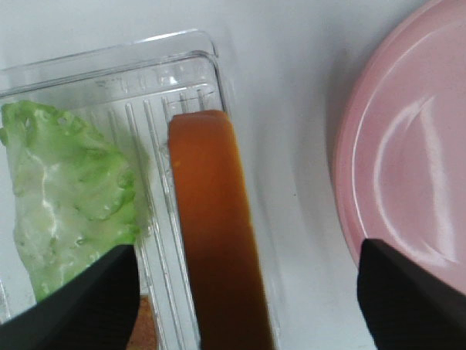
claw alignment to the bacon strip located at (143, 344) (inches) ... 2.4 to the left and 4.3 down
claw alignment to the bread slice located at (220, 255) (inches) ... 0.3 to the left and 0.8 up
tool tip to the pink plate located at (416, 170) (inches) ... 5.8
